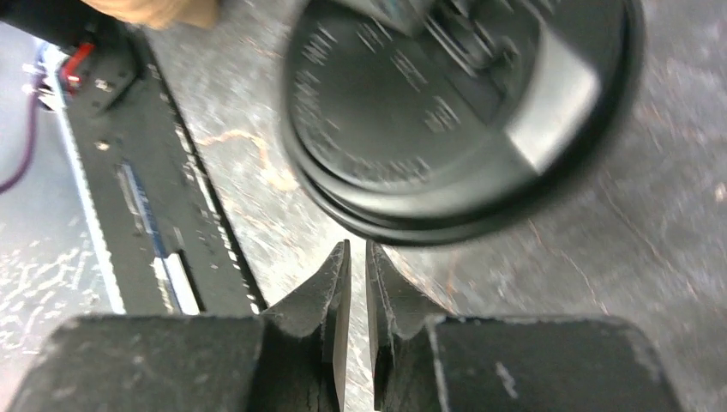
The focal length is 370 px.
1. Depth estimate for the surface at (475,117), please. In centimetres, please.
7.8
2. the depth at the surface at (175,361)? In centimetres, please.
3.2
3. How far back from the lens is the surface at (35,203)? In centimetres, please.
36.6
